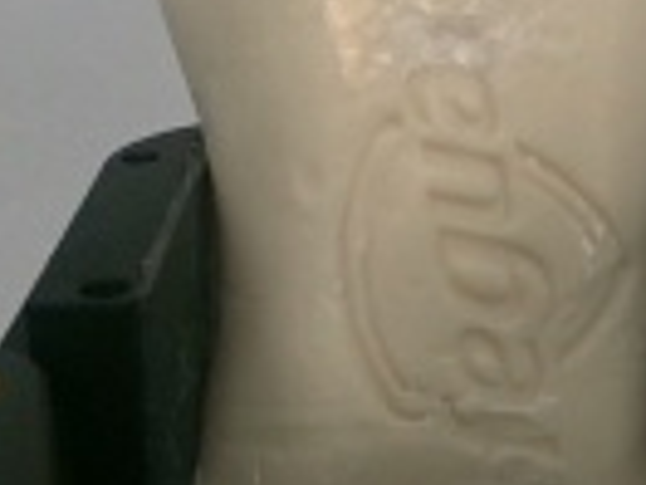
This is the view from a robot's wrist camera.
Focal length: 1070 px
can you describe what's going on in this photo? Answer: it's a blurry close-up of a smooth cream-coloured object with embossed letters inside a curved outline. a dark gripper finger with small holes is up against its left side, and the background at the upper left is plain grey.
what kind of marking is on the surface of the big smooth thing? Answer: it has embossed letters running sideways inside a curved outline.
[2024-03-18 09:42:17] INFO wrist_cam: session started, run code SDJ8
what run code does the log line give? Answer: the run code is SDJ8.
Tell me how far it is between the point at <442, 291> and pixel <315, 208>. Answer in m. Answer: around 0.013 m
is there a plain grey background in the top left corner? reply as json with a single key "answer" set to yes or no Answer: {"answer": "yes"}
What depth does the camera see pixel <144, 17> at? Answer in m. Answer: around 0.169 m
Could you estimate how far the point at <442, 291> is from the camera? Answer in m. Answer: around 0.089 m
